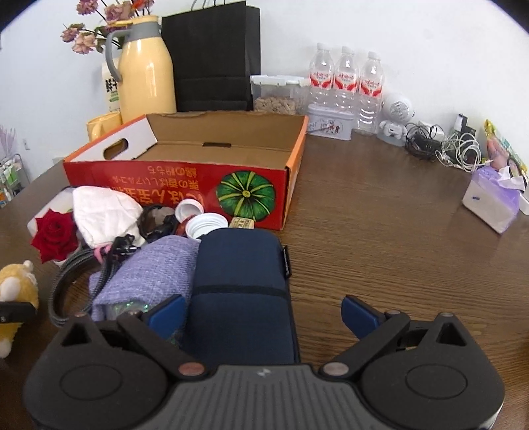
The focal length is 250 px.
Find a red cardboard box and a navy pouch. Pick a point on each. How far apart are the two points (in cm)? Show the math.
Red cardboard box: at (185, 185), depth ≈ 23.7 cm
Navy pouch: at (241, 284), depth ≈ 16.4 cm
Difference across the image ≈ 10.7 cm
Depth difference = 23.7 - 16.4 = 7.3 cm
Total distance = √(difference across the image² + depth difference²) = √(10.7² + 7.3²) = 13.0 cm
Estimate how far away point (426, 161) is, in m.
0.463
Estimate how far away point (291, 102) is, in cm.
48.0
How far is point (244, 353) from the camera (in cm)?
12.8
